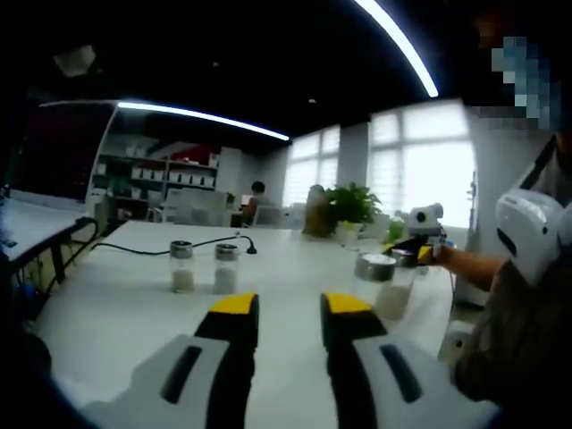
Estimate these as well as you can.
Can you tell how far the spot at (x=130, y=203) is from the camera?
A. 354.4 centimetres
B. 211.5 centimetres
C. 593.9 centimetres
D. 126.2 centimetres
A
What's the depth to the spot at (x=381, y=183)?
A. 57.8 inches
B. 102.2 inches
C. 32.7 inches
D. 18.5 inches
B
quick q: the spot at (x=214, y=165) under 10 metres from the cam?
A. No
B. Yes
B
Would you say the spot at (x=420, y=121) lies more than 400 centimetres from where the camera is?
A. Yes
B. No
B
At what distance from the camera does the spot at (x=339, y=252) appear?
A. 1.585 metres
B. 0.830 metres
B
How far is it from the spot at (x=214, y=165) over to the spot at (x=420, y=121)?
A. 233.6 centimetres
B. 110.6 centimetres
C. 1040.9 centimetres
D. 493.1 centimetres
D
